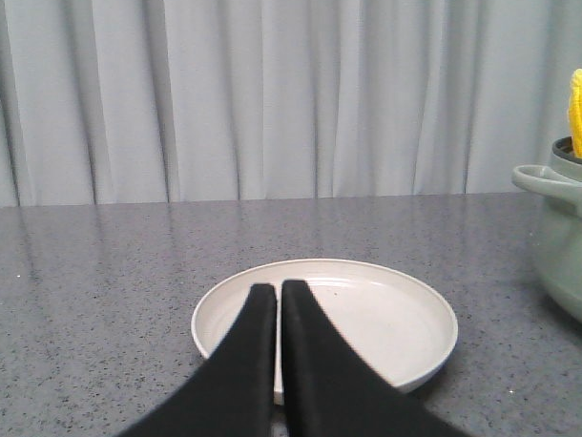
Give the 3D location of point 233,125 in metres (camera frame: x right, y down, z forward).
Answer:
(-0.093, -0.149, 0.755)

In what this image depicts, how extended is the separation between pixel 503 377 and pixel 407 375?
67mm

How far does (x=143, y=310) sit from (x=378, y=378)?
38.6cm

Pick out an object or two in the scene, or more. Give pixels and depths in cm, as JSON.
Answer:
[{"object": "white plate", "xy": [373, 320], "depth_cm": 39.0}]

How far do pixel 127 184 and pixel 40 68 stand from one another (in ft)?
0.71

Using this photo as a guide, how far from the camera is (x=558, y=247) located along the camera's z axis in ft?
1.21

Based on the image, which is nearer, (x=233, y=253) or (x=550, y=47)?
(x=233, y=253)

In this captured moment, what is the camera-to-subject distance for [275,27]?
0.69 m

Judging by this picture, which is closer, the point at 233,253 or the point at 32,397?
the point at 32,397

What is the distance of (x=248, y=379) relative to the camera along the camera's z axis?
0.253 ft

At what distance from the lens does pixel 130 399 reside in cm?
31.8

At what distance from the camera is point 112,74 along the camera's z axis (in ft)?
2.34

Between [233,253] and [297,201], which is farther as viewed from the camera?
[297,201]

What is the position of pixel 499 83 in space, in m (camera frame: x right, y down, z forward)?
(0.312, -0.203, 0.721)

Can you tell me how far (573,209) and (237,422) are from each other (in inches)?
13.73

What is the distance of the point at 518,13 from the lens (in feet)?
2.26

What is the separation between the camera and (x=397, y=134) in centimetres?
75.7

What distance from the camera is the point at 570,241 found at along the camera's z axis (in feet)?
1.17
